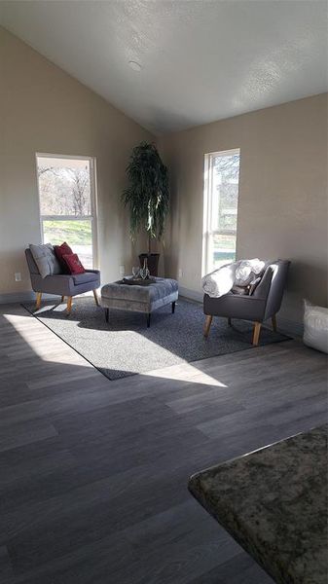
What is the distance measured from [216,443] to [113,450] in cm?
59

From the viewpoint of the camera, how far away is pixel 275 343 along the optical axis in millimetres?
4188

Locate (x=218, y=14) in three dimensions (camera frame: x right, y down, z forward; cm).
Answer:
(44, -226, 341)

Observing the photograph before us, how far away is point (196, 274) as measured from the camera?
601 cm

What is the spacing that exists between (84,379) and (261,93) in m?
3.35

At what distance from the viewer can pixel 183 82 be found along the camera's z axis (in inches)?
183

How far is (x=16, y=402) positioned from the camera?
2900mm

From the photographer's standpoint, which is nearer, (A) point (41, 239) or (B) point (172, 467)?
(B) point (172, 467)

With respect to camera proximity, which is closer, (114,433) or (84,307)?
(114,433)

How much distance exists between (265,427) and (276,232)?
8.47 feet

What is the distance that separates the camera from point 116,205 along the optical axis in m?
6.37

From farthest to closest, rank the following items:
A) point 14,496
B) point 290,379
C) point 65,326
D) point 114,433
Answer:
1. point 65,326
2. point 290,379
3. point 114,433
4. point 14,496

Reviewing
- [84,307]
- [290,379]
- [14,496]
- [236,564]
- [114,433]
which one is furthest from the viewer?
[84,307]

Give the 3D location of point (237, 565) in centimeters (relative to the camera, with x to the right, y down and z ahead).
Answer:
(29, 106, 162)

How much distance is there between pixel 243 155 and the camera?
4.95 m

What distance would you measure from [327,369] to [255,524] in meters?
3.19

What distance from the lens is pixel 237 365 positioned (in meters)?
3.60

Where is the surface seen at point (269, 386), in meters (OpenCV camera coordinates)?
(0.80, 0.72, 3.18)

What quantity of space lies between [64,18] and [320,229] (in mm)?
3427

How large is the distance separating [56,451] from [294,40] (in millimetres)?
3489

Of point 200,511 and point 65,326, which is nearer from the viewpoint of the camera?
point 200,511

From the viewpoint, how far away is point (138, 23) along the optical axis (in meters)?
3.94

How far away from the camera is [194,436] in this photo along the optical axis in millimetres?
2498
